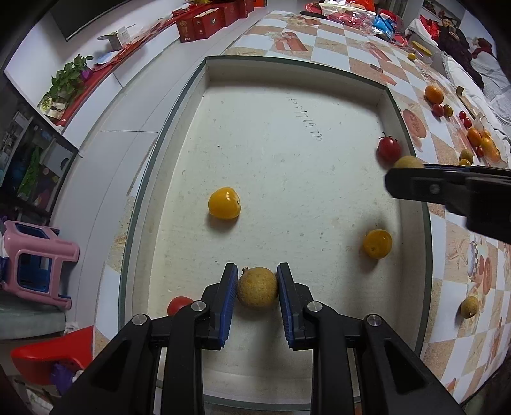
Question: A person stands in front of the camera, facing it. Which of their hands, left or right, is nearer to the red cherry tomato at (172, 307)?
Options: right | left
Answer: right

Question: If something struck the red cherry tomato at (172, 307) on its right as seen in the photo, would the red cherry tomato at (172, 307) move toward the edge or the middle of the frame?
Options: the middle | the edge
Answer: the edge

